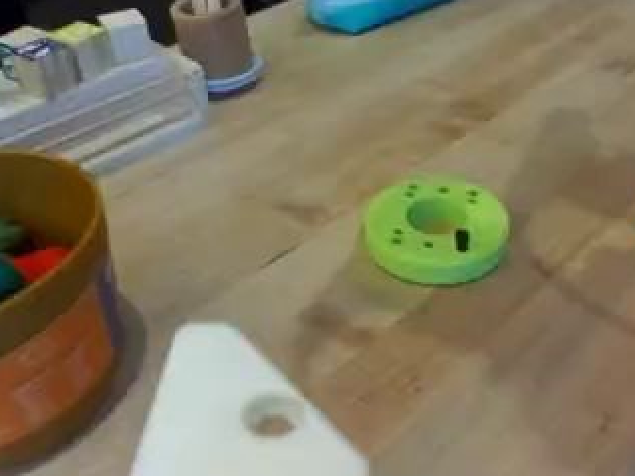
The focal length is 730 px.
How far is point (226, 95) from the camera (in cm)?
62.1
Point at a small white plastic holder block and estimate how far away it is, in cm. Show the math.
Position in the image: (123, 25)
Endpoints: (119, 12), (137, 59)
Apparent size = sqrt((137 - 119)^2 + (59 - 12)^2) = 50 px
Real size: about 3.6 cm
Depth = focal length * real size / apparent size = 730 * 3.6 / 50 = 52.6 cm
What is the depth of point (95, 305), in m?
0.327
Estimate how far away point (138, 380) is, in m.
0.377
